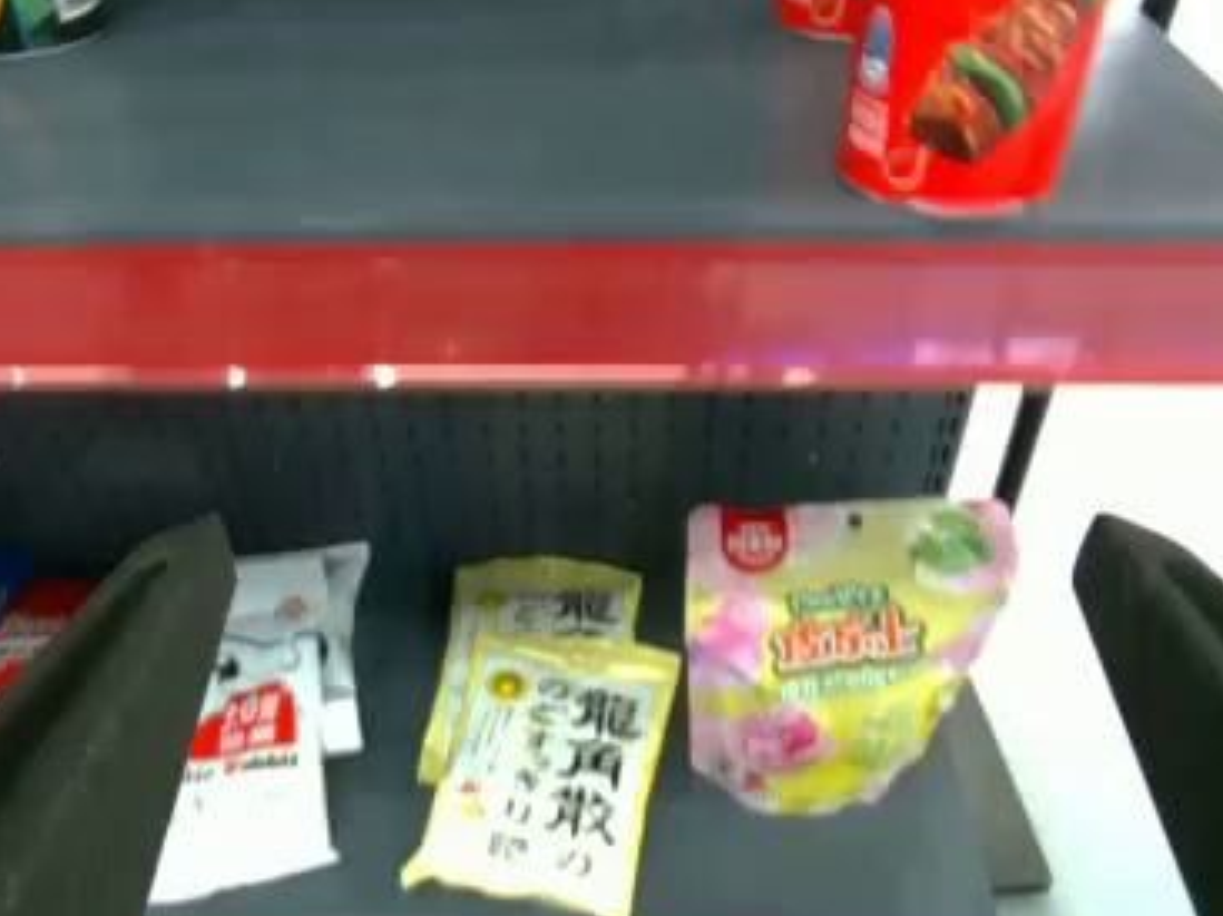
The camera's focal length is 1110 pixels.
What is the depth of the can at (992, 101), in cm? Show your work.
Real size ~ 6.0 cm
Opposite edges: (850, 101), (1080, 101)
Size in the image = 1080 - 850 = 230 px
Depth = focal length * real size / size in the image = 1110 * 6.0 / 230 = 29.0 cm
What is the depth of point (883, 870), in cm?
64.5
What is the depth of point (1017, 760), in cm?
134.9
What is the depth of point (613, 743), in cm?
68.4
